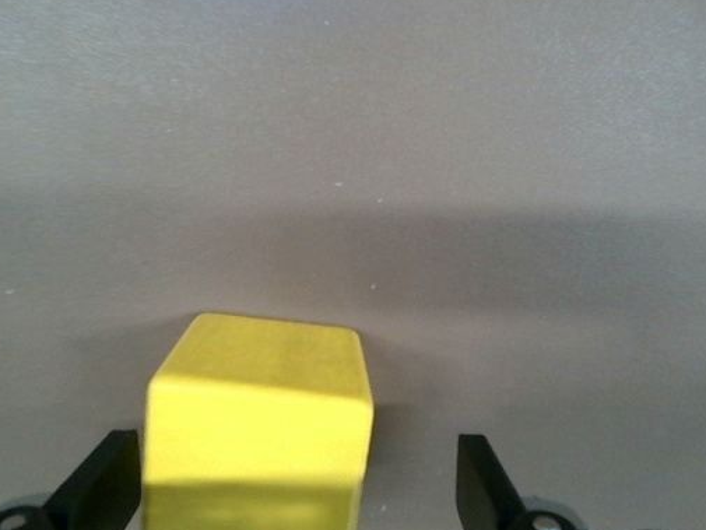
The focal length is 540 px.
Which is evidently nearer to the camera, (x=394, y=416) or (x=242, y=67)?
(x=242, y=67)

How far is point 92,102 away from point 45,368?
0.080m

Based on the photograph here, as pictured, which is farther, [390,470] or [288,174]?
[390,470]

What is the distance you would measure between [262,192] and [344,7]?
55 mm

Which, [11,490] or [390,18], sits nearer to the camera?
[390,18]

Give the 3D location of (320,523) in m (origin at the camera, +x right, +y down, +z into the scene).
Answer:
(-0.007, 0.058, 0.123)

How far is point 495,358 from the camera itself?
16.9 cm

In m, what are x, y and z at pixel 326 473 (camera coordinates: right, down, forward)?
(-0.006, 0.046, 0.121)

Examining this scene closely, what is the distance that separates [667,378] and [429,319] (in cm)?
8.0

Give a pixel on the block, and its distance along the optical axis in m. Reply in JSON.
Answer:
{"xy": [260, 432], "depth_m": 0.118}

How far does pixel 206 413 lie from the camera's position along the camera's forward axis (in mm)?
116

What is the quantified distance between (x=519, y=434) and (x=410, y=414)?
3.6 centimetres

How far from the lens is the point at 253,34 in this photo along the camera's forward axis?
144 millimetres

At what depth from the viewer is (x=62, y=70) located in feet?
0.468

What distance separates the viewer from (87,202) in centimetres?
15.1

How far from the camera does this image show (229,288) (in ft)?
0.521

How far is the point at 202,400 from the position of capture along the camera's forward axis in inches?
4.54

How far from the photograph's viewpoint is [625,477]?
0.596 ft
